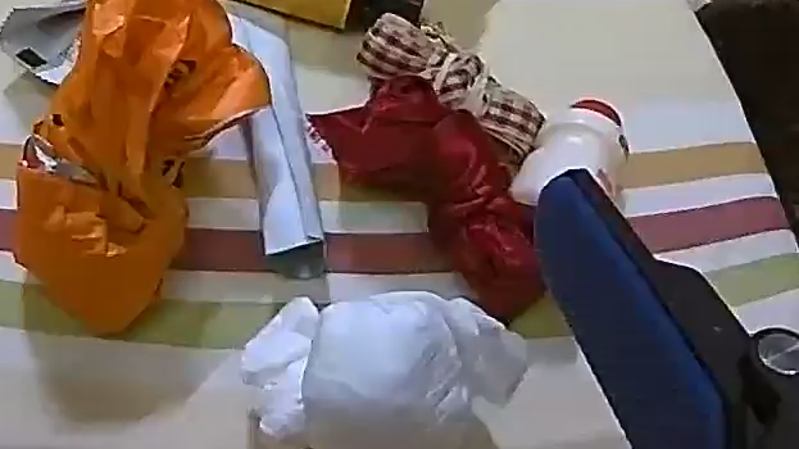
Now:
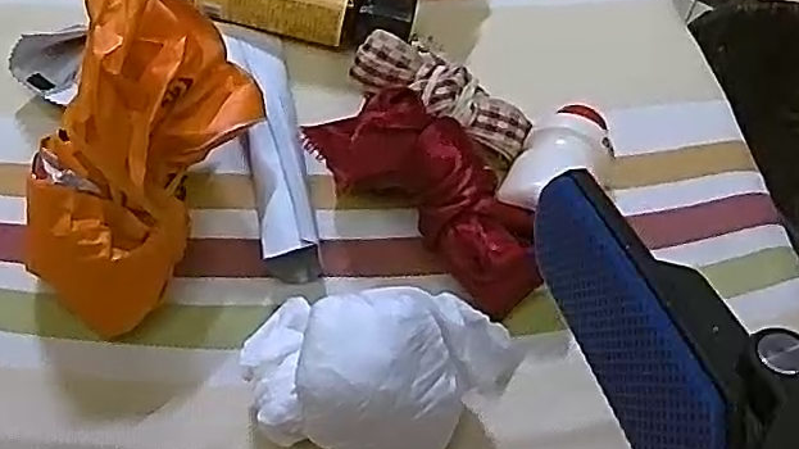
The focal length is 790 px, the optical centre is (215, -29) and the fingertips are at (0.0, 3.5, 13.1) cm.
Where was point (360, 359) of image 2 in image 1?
[373, 371]
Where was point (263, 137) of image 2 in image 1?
[267, 125]
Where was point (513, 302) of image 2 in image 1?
[525, 304]
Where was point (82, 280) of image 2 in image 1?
[75, 274]
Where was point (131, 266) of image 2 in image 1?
[127, 261]
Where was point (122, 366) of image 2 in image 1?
[115, 365]
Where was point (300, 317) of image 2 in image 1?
[307, 321]
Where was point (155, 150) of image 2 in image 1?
[154, 138]
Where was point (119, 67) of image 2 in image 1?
[120, 49]
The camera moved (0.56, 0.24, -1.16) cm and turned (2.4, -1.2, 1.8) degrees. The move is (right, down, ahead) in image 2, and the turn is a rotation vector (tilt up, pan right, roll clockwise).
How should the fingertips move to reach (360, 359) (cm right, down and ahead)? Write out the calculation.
Match in image 1: (373, 371)
Lens distortion: large, but it mostly cancels out here
With the camera's turn undone = (373, 371) rotated by (-2.4, 1.2, -1.8) degrees = (407, 410)
Parallax in y = 410 - 359 = 51 px
Pixels from centre = 410 - (-29) = 439 px
Depth = (focal length × move down - pixels from centre × move ahead) / parallax = (790 × 0.24 - 439 × (-1.16)) / 51 = (189.6 - (-509.24)) / 51 = 698.84 / 51 = 13.7 cm
Right of the camera ≈ 2.8 cm
Down from the camera ≈ 7.5 cm
Offset = (right, down, depth) - fingertips = (2.8, 7.5, 13.7) - (0.0, 3.5, 13.1) = (2.8, 4.0, 0.6) cm
If I closed now, would that point be between the fingertips? no
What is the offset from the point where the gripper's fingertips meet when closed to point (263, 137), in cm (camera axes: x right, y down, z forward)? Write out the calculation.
Match in image 1: (267, 125)
Lens distortion: small
With the camera's turn undone = (267, 125) rotated by (-2.4, 1.2, -1.8) degrees = (290, 158)
Parallax in x = 290 - 263 = 27 px
Pixels from centre = 290 - 215 = 75 px
Depth = (focal length × move right - pixels from centre × move ahead) / parallax = (790 × 0.56 - 75 × (-1.16)) / 27 = (442.4 - (-87)) / 27 = 529.4 / 27 = 19.6 cm
Right of the camera = (x - centre x) × depth / focal length = (263 - 215) × 19.6 / 790 = 1.2 cm
Down from the camera = (y - centre y) × depth / focal length = (137 - (-29)) × 19.6 / 790 = 4.1 cm
Offset = (right, down, depth) - fingertips = (1.2, 4.1, 19.6) - (0.0, 3.5, 13.1) = (1.2, 0.6, 6.5) cm
If I closed now, would that point be between the fingertips? no
